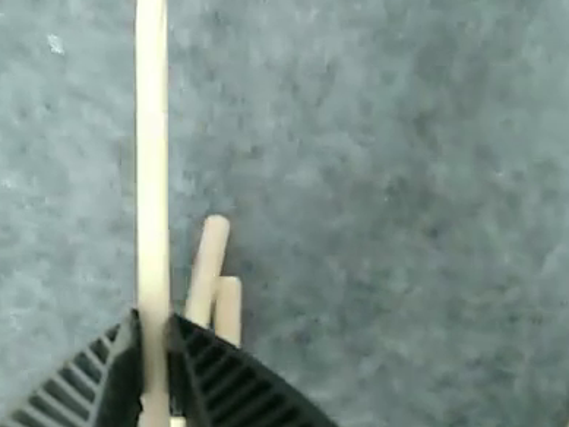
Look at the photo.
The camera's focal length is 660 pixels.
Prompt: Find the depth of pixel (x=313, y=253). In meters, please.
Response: Approx. 0.18 m

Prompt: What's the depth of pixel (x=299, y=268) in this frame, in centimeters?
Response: Approx. 18 cm

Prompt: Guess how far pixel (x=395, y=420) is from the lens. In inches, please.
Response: Approx. 7 in

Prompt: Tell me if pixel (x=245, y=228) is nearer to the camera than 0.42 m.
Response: Yes

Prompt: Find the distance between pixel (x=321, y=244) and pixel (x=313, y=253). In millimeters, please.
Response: Approx. 3 mm

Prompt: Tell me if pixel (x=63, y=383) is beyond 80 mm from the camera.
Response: Yes

